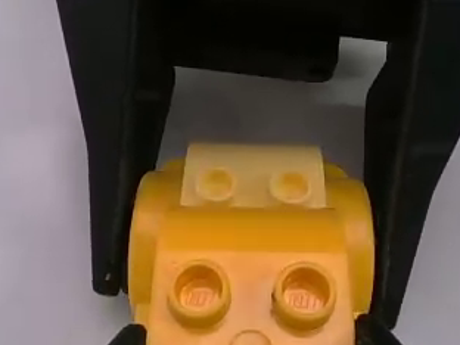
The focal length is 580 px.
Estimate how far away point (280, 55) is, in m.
0.162
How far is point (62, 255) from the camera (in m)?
0.158
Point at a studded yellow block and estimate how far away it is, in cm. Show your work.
Pixel: (249, 294)
Edge pixels: (134, 317), (356, 317)
Span in pixels = 356 - 134 = 222 px
Physical span ≈ 3.7 cm
Depth = focal length · physical span / span in pixels = 580 · 3.7 / 222 = 9.7 cm
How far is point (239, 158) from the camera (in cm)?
12.5
